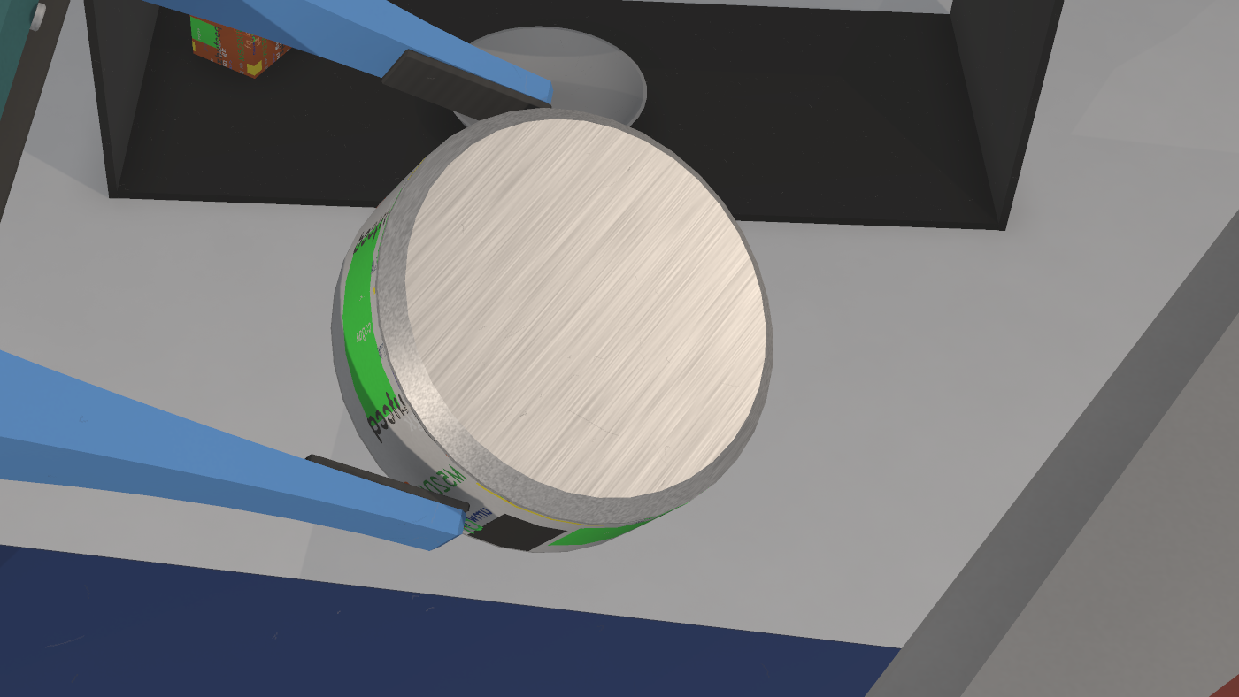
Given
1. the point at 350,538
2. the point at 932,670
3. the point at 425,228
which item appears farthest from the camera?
the point at 350,538

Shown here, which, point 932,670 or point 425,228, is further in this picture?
point 425,228

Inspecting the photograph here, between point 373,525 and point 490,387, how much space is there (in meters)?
0.03

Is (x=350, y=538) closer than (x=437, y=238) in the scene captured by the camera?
No

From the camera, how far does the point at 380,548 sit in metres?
1.48

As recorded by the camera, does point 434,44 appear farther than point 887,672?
Yes

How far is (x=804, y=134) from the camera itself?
1.83 metres

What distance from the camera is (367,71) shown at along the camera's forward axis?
1.420 ft

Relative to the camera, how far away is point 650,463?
0.41 metres

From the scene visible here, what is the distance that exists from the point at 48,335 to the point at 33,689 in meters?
1.07

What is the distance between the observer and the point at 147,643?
588 mm

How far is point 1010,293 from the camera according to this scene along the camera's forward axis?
171.4 centimetres

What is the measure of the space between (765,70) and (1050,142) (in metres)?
0.26

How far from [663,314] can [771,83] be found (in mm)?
1488

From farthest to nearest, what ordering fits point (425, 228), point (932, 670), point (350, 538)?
point (350, 538)
point (425, 228)
point (932, 670)

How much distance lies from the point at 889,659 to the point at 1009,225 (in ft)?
3.99

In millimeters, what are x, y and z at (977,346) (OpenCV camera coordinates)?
(280, -2, 1666)

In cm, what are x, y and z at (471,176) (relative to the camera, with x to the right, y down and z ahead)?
(-2.8, -3.3, 40.7)

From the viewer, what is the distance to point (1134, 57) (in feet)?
6.44

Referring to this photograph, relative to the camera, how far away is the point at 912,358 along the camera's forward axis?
165.1cm

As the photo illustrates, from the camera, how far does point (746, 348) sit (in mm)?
424

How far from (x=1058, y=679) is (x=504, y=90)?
10.11 inches

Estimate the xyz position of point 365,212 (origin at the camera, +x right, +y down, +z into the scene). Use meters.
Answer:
(-0.206, -0.111, 1.731)
